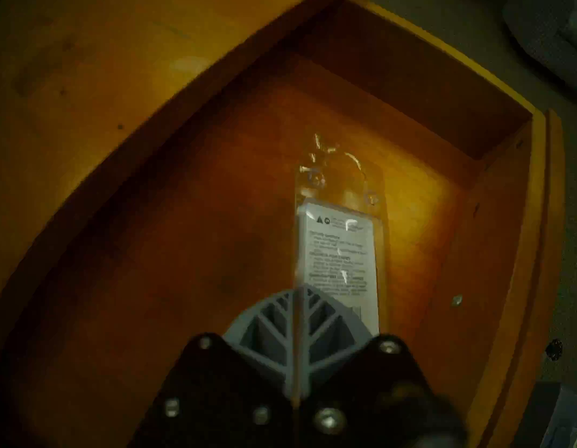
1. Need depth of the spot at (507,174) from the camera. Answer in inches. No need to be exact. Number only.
7
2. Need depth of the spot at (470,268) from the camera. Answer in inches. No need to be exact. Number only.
6
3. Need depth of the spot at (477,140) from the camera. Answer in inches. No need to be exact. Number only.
9
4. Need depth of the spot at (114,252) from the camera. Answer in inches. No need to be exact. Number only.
7
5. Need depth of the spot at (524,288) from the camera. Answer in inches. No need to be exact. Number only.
5
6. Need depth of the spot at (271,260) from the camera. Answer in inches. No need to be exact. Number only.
7
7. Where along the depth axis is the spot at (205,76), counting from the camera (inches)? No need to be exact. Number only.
4
